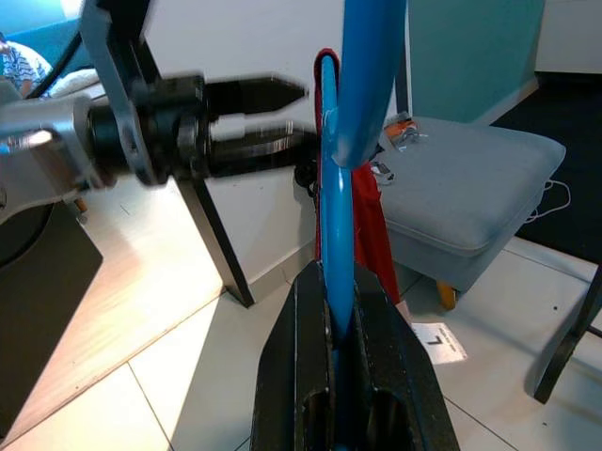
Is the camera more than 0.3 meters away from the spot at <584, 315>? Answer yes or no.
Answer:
Yes.
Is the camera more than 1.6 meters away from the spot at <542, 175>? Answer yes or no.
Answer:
No.
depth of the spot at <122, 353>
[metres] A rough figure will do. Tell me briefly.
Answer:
1.22 meters.
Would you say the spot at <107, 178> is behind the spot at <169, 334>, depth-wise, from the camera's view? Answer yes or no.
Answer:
No.
